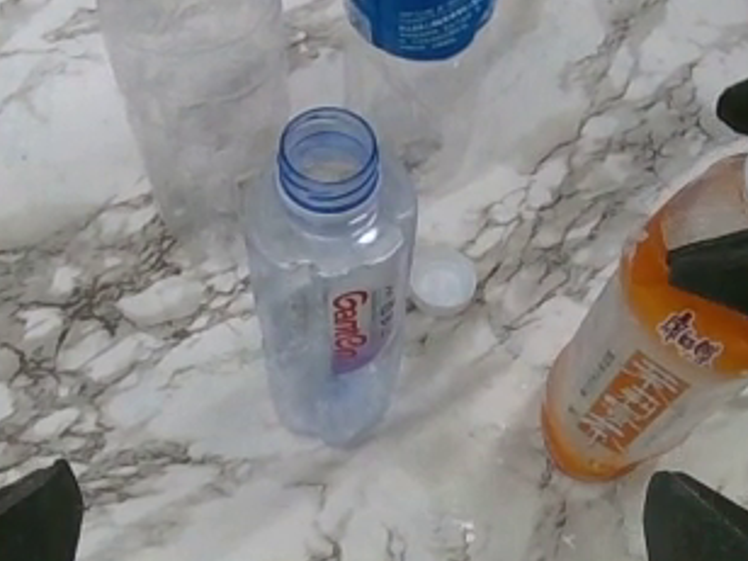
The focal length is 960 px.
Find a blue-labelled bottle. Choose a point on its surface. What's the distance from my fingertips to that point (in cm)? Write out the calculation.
Where the fingertips would meet: at (360, 492), depth ≈ 14.9 cm
Blue-labelled bottle: at (329, 214), depth ≈ 27.9 cm
Forward = object depth - fingertip depth = 27.9 - 14.9 = 13.0 cm
Right of the fingertips ≈ -1.5 cm
Down from the fingertips ≈ -6.5 cm
Straight-line distance = √(forward² + right² + down²) = √(13.0² + (-1.5)² + (-6.5)²) = 14.6 cm
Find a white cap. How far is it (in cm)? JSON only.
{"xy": [440, 273], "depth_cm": 46.1}
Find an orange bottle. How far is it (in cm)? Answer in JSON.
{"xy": [656, 353], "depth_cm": 29.7}
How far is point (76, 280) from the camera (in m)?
0.450
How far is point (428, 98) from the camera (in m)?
0.416
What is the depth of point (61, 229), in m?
0.460
